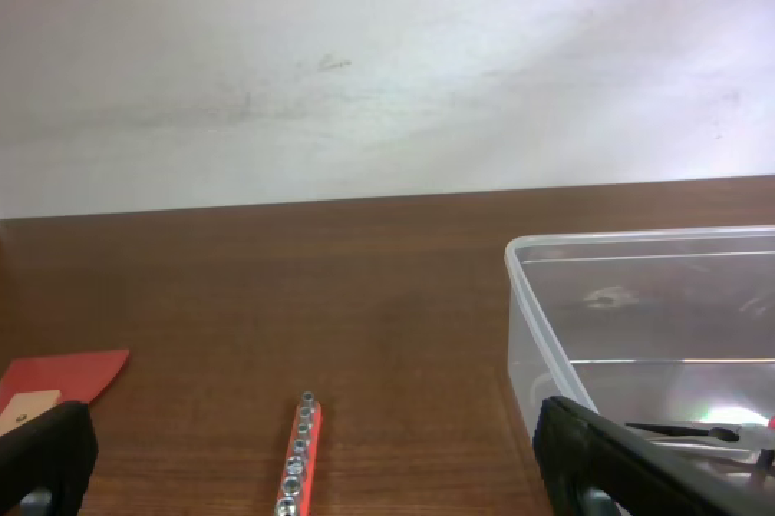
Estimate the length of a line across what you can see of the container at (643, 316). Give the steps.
Physical size ≈ 11.7 cm
Edges: (639, 233), (647, 422)
Size in pixels = √((647 - 639)² + (422 - 233)²) = 189 px
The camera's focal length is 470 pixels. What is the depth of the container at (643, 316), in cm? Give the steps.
Distance = focal length × physical size / size in pixels = 470 × 11.7 / 189 = 29.1 cm
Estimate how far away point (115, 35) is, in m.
0.556
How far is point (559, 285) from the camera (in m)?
0.305
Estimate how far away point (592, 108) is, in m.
0.555
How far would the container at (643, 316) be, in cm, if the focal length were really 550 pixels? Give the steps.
Distance = focal length × physical size / size in pixels = 550 × 11.7 / 189 = 34.0 cm
